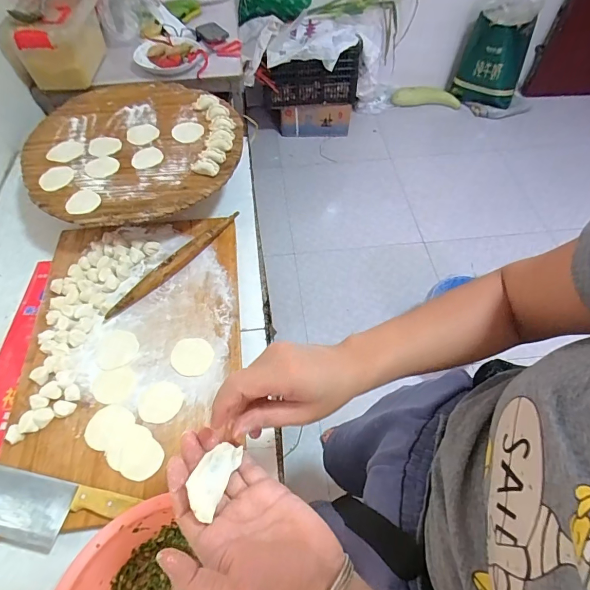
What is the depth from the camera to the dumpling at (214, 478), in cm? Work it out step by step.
Edge pixels: (232, 444), (195, 518)
True size across the view ≈ 6.2 cm
Apparent size = √((232 - 195)² + (518 - 444)²) = 83 px
Focal length ≈ 380 px
Depth = focal length · true size / apparent size = 380 · 6.2 / 83 = 28.4 cm
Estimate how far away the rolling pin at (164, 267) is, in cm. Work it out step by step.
Edge pixels: (104, 319), (238, 213)
True size across the view ≈ 34.1 cm
Apparent size = √((238 - 104)² + (319 - 213)²) = 171 px
Depth = focal length · true size / apparent size = 380 · 34.1 / 171 = 75.8 cm
